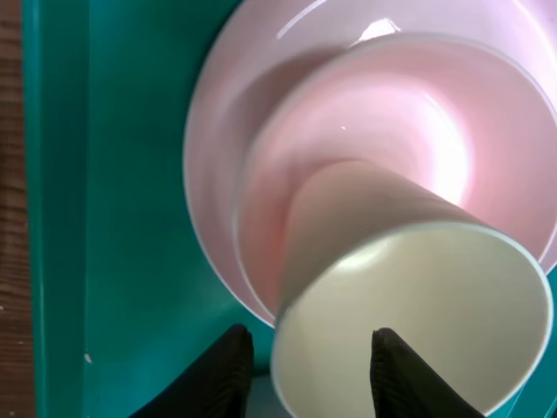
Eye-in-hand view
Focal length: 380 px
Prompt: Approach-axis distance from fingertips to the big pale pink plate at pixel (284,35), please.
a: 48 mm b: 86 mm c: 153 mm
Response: b

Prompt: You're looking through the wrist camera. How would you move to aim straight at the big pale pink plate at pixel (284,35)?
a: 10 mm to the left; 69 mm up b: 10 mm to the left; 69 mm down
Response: a

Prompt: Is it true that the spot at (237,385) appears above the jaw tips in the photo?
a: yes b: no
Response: b

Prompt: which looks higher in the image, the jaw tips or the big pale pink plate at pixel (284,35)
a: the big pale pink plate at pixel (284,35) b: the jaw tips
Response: a

